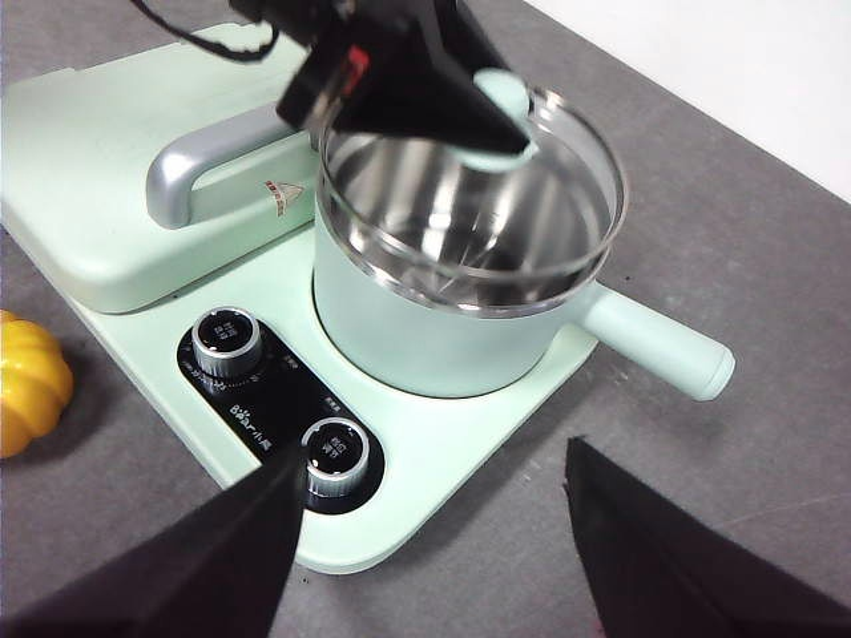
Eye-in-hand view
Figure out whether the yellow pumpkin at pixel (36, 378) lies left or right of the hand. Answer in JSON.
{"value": "left"}

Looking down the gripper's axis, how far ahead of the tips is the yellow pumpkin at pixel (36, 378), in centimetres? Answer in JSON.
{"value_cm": 17}

